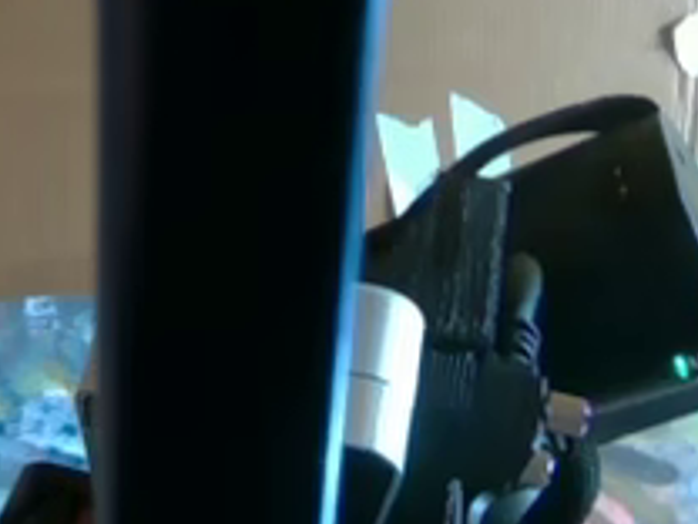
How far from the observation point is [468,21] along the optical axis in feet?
3.249

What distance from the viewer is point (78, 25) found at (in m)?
0.940

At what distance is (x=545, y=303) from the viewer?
0.779ft

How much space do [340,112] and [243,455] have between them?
0.018 m

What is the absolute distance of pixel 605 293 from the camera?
0.773 feet

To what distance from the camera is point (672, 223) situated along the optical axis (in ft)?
0.751

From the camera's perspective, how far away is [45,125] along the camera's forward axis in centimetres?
98.0

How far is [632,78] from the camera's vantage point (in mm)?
1035

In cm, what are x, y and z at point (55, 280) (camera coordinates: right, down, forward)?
(-29.2, 1.9, 105.6)

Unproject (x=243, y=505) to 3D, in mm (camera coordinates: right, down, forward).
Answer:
(-5, 12, 56)

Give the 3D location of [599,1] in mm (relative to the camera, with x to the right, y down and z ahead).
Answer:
(215, -230, 997)

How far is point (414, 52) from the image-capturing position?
99.7 centimetres

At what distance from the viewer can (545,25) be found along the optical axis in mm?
1002
